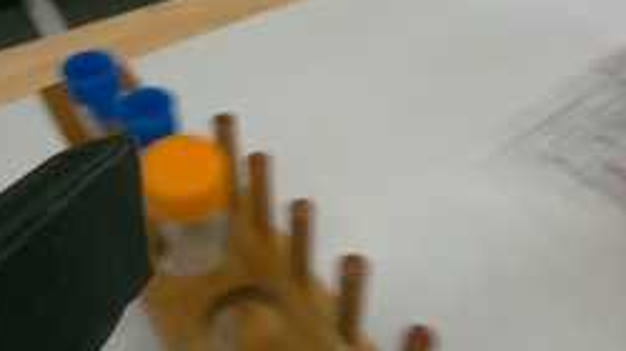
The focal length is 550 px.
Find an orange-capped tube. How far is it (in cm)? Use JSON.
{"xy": [186, 164], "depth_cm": 13.3}
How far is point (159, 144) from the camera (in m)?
0.135
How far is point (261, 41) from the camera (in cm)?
39.9
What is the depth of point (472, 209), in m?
0.290
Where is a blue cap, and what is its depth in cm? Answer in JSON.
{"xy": [146, 104], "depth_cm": 15.5}
